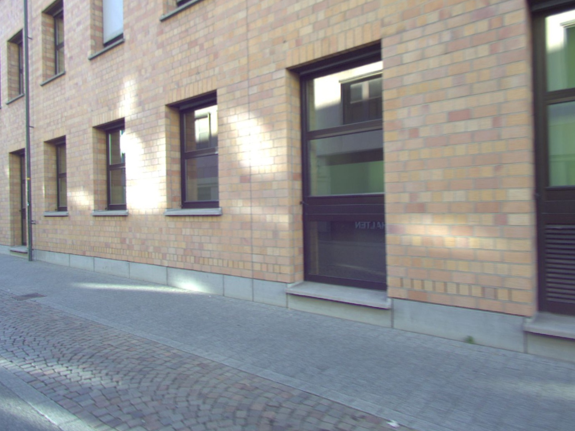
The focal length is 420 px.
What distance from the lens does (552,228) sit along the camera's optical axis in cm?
455

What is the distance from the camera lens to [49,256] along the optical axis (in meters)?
11.3

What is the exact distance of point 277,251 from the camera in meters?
6.26

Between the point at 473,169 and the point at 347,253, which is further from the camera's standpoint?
the point at 347,253

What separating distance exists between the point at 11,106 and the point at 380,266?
13459 mm

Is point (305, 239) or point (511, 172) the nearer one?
point (511, 172)

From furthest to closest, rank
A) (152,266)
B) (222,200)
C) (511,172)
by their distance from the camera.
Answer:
(152,266), (222,200), (511,172)

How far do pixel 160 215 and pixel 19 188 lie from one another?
29.0 feet

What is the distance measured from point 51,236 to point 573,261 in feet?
38.3

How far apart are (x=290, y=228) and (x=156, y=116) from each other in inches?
154

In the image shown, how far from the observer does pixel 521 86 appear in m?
4.34

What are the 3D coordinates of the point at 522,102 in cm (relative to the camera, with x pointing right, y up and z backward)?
(230, 109, -432)

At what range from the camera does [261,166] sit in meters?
6.42

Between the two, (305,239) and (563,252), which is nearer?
(563,252)

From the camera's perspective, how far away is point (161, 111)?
7.92 m

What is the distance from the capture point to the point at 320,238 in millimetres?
6575

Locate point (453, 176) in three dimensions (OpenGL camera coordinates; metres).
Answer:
(1.80, 0.42, -4.72)

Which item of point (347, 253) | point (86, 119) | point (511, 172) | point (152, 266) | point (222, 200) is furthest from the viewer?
point (86, 119)

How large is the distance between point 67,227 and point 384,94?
9.04 metres

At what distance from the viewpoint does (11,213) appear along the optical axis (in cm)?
1348

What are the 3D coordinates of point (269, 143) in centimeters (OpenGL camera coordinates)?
(-27, 106, -627)

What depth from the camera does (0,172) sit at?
13.8 metres

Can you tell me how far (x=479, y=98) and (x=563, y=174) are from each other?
45.4 inches
